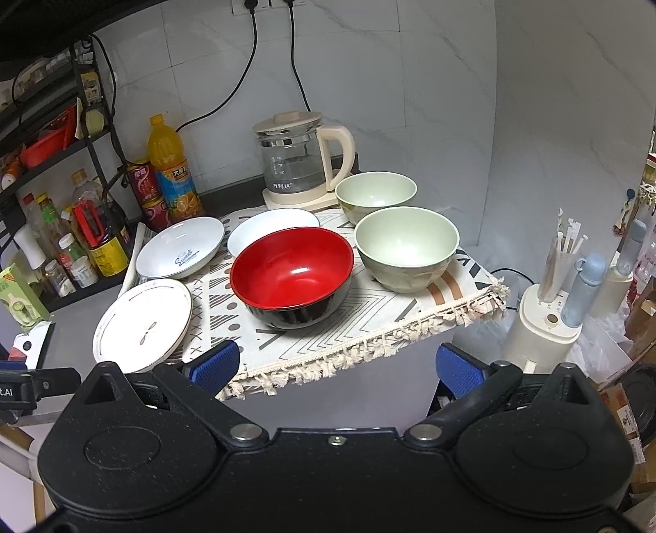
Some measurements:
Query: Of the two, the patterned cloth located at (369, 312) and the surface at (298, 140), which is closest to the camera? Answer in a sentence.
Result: Between the patterned cloth located at (369, 312) and the surface at (298, 140), the one that comes first in depth is the patterned cloth located at (369, 312).
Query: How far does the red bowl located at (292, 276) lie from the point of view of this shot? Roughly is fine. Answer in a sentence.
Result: The red bowl located at (292, 276) is at a depth of 469 mm.
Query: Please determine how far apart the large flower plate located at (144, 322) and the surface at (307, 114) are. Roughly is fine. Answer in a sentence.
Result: The large flower plate located at (144, 322) and the surface at (307, 114) are 521 mm apart.
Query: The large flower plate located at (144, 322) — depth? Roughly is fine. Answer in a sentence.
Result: Measured from the camera, the large flower plate located at (144, 322) is 440 mm away.
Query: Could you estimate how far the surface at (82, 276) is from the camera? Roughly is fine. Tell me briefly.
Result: The surface at (82, 276) sits 512 mm from the camera.
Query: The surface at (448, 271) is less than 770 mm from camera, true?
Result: Yep
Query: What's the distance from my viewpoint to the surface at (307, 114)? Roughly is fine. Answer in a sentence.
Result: Looking through the camera, the surface at (307, 114) is about 590 mm away.
